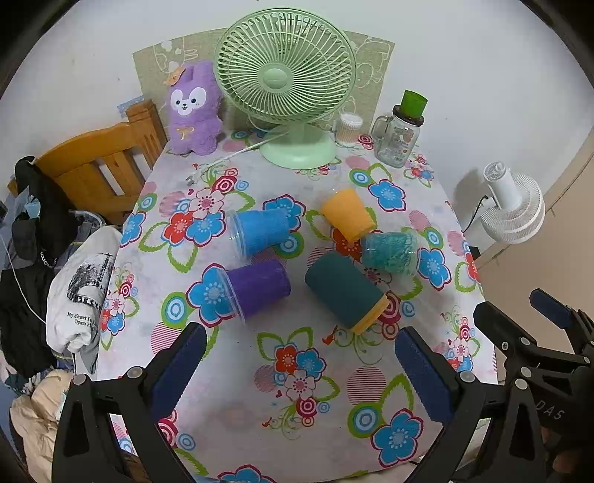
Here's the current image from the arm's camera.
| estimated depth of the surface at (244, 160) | 45.9 cm |
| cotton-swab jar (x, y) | (349, 127) |
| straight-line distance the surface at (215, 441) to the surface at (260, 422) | 7.4 cm |
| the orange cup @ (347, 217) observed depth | 34.3 cm |
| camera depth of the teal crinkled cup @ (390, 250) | 31.0 cm |
